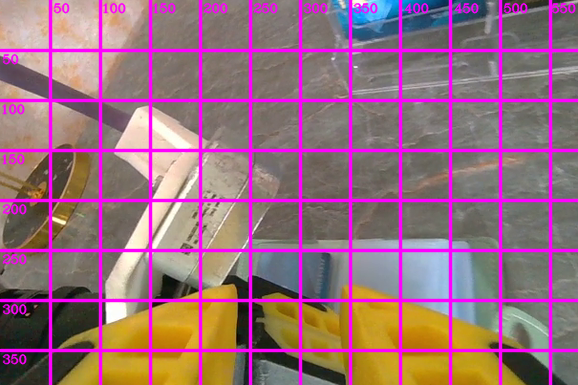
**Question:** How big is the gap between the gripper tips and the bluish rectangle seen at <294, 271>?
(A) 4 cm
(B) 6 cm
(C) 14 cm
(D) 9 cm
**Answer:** C

